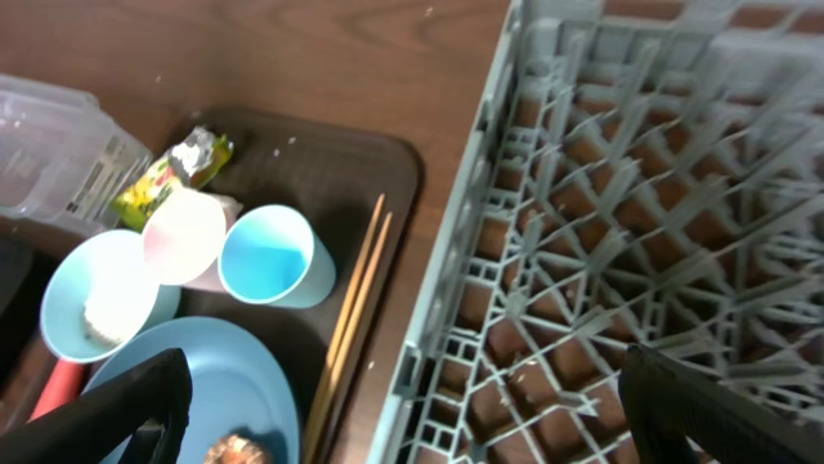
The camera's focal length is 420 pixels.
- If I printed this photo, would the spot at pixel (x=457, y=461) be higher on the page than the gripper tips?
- No.
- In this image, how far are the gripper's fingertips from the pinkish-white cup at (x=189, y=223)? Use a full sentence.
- Measured from the fingertips, the pinkish-white cup at (x=189, y=223) is 31.2 cm away.
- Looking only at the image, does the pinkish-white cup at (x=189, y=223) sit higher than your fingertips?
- Yes.
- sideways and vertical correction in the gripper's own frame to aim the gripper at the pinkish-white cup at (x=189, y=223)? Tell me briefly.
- You'd move 18.3 cm to the left and 6.8 cm down.
